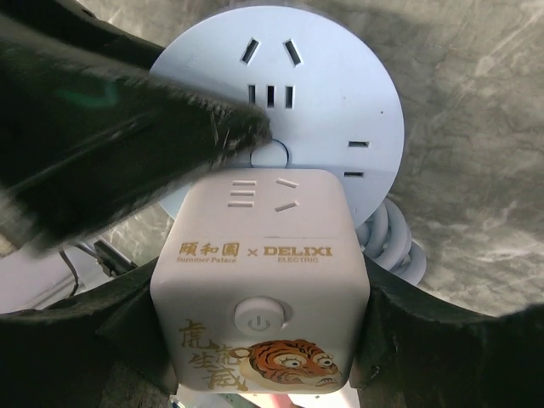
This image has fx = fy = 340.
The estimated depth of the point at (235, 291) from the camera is 83 mm.
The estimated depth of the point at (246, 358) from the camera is 96 mm.
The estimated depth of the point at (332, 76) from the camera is 111 mm.
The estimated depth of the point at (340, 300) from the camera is 84 mm.
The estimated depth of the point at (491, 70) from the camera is 124 mm.
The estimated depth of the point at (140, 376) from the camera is 86 mm.
